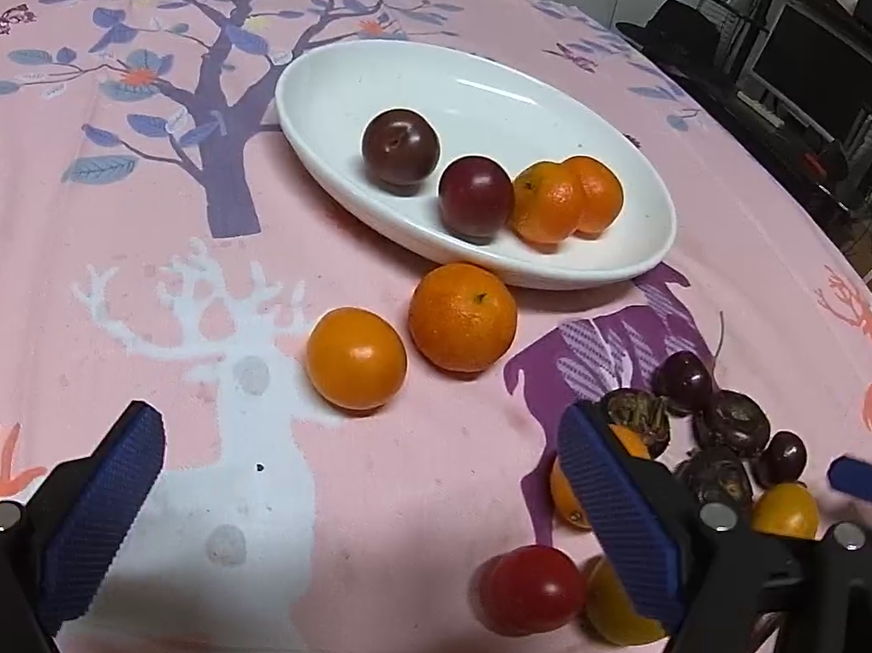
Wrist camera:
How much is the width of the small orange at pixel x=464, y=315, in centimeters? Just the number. 4.3
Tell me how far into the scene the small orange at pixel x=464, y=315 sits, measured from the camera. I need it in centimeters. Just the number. 19.4
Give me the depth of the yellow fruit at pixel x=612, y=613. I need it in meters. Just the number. 0.126
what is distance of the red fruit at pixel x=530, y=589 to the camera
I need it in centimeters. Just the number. 12.9
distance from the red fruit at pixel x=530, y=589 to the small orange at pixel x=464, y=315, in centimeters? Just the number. 10.2
